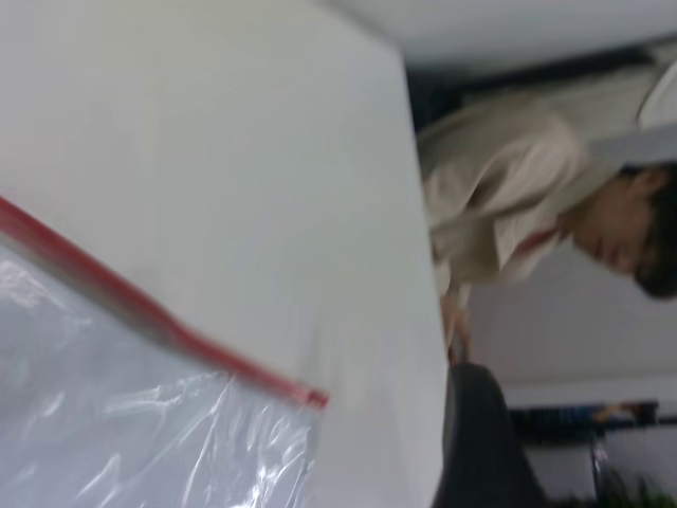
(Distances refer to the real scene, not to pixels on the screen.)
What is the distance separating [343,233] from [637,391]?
1678 millimetres

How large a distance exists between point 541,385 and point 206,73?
1.852 meters

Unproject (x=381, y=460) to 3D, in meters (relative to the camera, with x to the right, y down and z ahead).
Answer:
(0.033, 0.185, 0.604)

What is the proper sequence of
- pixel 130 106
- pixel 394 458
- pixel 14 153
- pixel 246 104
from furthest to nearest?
pixel 394 458, pixel 246 104, pixel 130 106, pixel 14 153

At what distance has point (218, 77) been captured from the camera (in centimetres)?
40.3

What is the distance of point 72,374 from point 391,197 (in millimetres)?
506

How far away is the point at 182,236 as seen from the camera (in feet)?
1.146

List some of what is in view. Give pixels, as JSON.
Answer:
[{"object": "beige shirt", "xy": [529, 202]}]

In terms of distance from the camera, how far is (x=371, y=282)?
2.079 feet

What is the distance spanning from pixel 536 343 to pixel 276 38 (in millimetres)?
1744

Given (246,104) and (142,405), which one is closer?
(142,405)

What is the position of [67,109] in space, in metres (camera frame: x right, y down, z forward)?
(-0.119, -0.065, 0.279)

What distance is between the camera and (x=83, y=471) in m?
0.265

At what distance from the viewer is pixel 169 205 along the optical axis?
1.121 feet

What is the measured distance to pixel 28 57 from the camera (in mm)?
262

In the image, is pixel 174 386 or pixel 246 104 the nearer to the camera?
pixel 174 386

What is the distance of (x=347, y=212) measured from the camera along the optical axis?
23.29 inches

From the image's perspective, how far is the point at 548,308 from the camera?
202.9 centimetres
